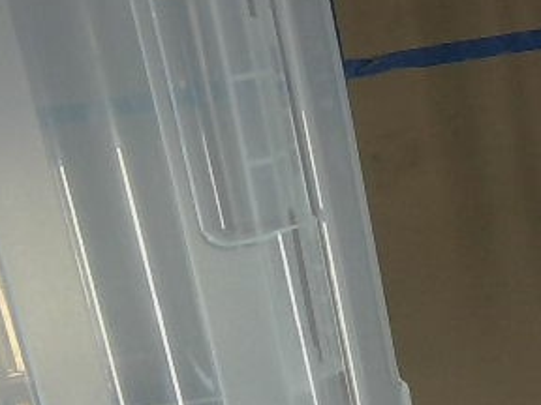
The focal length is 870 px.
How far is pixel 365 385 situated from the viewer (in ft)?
0.971

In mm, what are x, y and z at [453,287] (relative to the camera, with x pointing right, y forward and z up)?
(97, 457, -45)

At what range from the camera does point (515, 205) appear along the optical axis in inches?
17.61

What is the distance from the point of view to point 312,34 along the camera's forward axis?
27.5 cm

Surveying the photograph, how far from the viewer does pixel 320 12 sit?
27.4cm

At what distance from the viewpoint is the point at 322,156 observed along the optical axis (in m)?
0.279

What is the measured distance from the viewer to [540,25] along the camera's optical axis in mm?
431

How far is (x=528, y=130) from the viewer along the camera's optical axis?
44.0 centimetres

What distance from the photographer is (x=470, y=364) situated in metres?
0.464

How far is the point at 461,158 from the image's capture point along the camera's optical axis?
445mm
